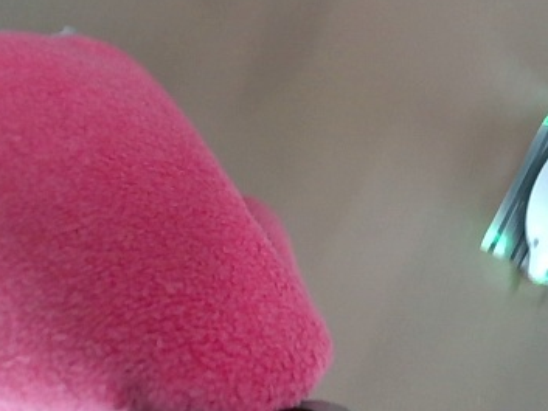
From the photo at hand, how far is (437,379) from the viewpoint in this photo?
24.45 inches

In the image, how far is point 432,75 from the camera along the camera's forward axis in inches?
19.31

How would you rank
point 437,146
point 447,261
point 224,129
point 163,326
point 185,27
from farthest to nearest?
point 447,261, point 437,146, point 224,129, point 185,27, point 163,326

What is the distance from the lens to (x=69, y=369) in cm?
12.8

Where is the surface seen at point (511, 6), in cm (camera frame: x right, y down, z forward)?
(21.1, -17.6, 51.0)

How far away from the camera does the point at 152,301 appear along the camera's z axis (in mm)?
129

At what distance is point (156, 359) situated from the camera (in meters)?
0.125

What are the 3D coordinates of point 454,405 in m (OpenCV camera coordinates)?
(0.192, 0.212, 0.650)

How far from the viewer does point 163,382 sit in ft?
0.408

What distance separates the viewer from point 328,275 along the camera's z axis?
506 millimetres

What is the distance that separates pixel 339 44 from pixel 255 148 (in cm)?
10.0

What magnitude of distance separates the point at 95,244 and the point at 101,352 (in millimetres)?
23

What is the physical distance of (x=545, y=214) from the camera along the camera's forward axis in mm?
578

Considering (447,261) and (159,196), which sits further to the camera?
(447,261)

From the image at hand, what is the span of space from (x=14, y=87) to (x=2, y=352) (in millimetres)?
61

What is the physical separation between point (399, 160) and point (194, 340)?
402 millimetres

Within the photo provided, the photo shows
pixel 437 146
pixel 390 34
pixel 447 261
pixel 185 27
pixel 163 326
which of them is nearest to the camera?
pixel 163 326

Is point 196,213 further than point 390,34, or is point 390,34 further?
point 390,34

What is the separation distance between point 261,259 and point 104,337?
3.6 centimetres

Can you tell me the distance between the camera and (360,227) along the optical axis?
50.6cm

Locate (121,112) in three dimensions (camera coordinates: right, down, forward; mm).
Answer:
(-37, -23, 146)

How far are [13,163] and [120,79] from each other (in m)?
0.034

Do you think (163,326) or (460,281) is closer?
(163,326)
